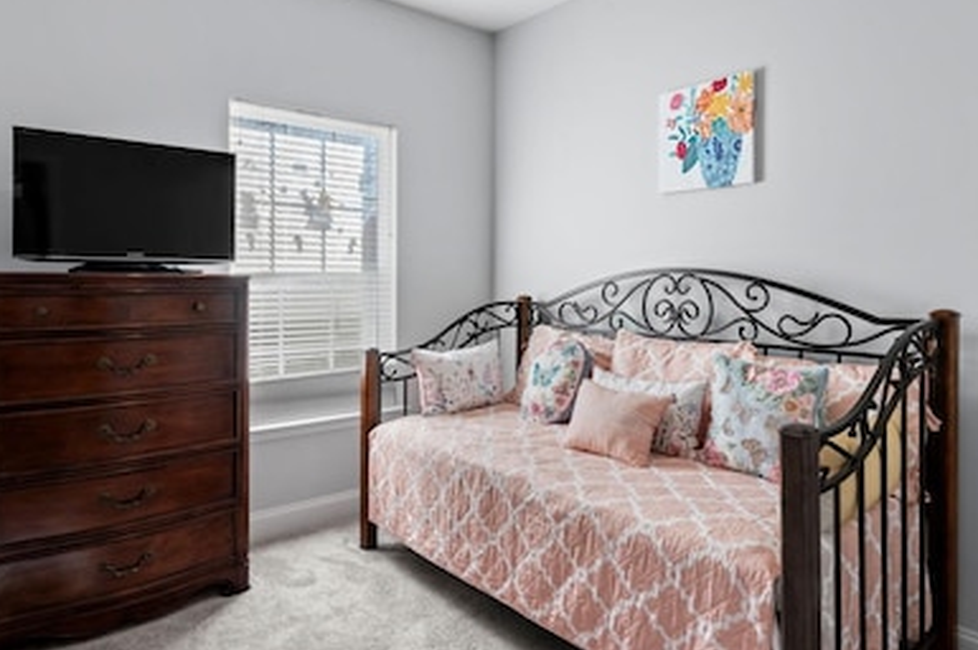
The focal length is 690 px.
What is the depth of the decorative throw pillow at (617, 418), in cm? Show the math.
Opposite edges: (572, 411), (655, 433)
Real size ≈ 29.6 cm
Apparent size = sqrt((655 - 572)^2 + (433 - 411)^2) = 86 px
Distance from the camera = focal length * real size / apparent size = 690 * 29.6 / 86 = 237.5 cm
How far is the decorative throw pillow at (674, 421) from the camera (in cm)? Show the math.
Opposite edges: (591, 378), (708, 393)
Real size ≈ 40.8 cm
Apparent size = sqrt((708 - 591)^2 + (393 - 378)^2) = 118 px
Distance from the camera = focal length * real size / apparent size = 690 * 40.8 / 118 = 238.6 cm
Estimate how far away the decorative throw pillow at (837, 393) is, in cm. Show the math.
Opposite edges: (755, 360), (876, 370)
Real size ≈ 37.6 cm
Apparent size = sqrt((876 - 755)^2 + (370 - 360)^2) = 121 px
Distance from the camera = focal length * real size / apparent size = 690 * 37.6 / 121 = 214.4 cm
